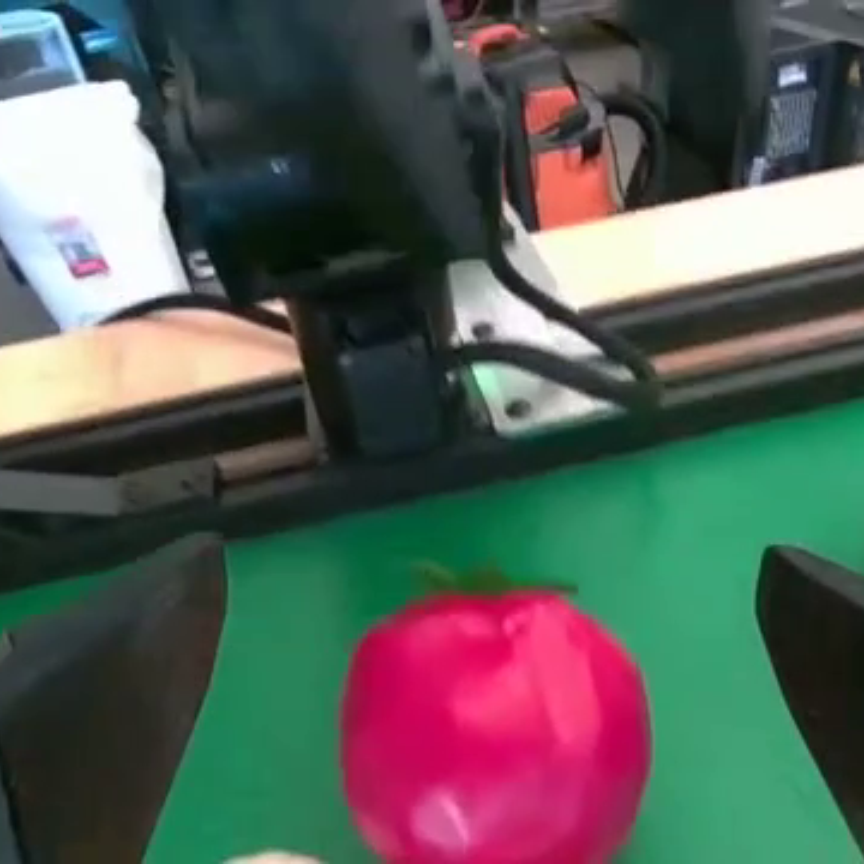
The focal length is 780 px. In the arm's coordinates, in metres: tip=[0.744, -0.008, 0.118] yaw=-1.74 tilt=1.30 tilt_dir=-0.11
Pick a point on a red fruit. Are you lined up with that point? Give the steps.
Red fruit: pixel (498, 723)
Where the gripper would land if lowered vertically: (543, 781)
Offset right in the picture ≈ -0.006 m
Offset up in the picture ≈ 0.008 m
Picture right, in the arm's axes = (cos(yaw), sin(yaw)) = (cos(-1.74), sin(-1.74)) = (-0.168, -0.986)
Picture up, in the arm's axes = (-sin(yaw), cos(yaw)) = (0.986, -0.168)
Move = offset right × picture right + offset up × picture up = -0.006 × (-0.168, -0.986) + 0.008 × (0.986, -0.168) = (0.009, 0.005) m
New position = tip + move = (0.744, -0.008) + (0.009, 0.005) = (0.753, -0.003) m
Length of the move = √(0.009² + 0.005²) = 0.010 m
Lined up (within 0.02 m)? 0.010 < 0.02, so yes
